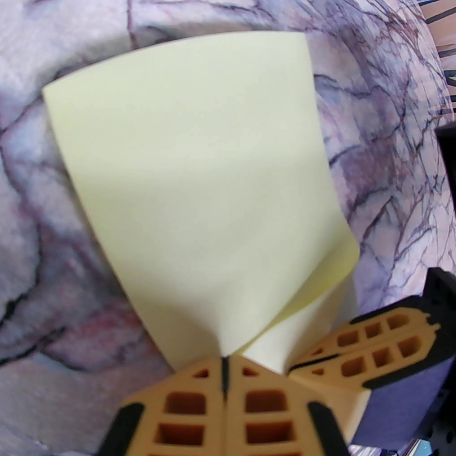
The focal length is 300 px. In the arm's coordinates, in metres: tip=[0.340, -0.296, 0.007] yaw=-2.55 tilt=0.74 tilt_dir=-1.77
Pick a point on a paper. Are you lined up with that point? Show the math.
Paper: pixel (191, 147)
Spot straight below the gripper: (208, 358)
Gap right in the image ≈ -0.009 m
Gap up in the image ≈ 0.067 m
Image right, in the arm's axes = (cos(yaw), sin(yaw)) = (cos(-2.55), sin(-2.55)) = (-0.830, -0.558)
Image up, in the arm's axes = (-sin(yaw), cos(yaw)) = (0.558, -0.830)
Move = gap right · image right + gap up · image up = -0.009 · (-0.830, -0.558) + 0.067 · (0.558, -0.830) = (0.045, -0.051) m
Goal = tip + move = (0.340, -0.296) + (0.045, -0.051) = (0.385, -0.347) m
Distance to move = √(0.045² + (-0.051)²) = 0.068 m
Lined up (within 0.02 m)? 0.068 ≥ 0.02, so no
